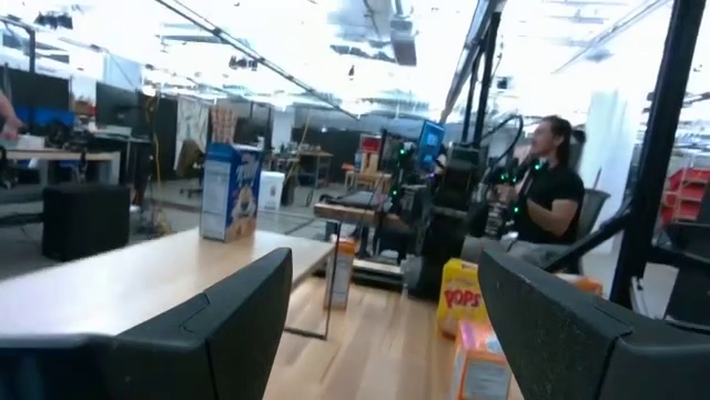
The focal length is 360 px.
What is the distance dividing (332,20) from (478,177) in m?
4.73

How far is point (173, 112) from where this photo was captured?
15.393ft

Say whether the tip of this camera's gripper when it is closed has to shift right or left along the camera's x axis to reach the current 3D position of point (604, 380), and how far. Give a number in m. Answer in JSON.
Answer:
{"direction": "right", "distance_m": 0.031}

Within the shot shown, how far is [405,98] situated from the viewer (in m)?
5.14

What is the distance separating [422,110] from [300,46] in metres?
1.94

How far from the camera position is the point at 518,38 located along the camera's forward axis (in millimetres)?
4616

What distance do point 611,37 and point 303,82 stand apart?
3976 mm

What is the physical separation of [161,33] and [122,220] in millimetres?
2842

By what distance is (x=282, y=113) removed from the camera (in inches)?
205.86

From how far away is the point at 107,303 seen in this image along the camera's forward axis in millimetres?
265

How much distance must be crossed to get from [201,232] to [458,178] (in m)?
0.41

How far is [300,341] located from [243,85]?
5.18m

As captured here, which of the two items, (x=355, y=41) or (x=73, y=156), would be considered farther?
(x=355, y=41)

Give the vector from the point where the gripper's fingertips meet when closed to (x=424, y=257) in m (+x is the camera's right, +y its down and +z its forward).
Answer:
(0.130, 0.094, 0.643)

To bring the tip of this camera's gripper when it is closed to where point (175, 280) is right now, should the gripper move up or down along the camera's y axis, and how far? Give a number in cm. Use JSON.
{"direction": "down", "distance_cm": 5.1}

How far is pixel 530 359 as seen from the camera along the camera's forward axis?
0.08 m

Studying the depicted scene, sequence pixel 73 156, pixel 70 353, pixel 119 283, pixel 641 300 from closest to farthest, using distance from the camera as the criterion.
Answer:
1. pixel 70 353
2. pixel 119 283
3. pixel 641 300
4. pixel 73 156

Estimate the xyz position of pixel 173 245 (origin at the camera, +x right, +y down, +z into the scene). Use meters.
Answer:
(-0.217, 0.049, 0.423)

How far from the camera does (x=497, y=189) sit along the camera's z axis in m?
1.97

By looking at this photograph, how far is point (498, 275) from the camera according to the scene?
0.09 meters

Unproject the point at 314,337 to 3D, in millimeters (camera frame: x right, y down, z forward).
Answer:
(-65, 203, 545)

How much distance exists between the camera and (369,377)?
1.509 feet

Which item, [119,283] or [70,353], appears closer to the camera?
[70,353]

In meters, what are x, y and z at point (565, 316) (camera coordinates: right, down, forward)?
(0.040, 0.022, 0.068)

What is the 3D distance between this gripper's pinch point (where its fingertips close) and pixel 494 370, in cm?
25.9

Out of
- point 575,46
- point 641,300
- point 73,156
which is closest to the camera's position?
point 641,300

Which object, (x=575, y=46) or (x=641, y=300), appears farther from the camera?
(x=575, y=46)
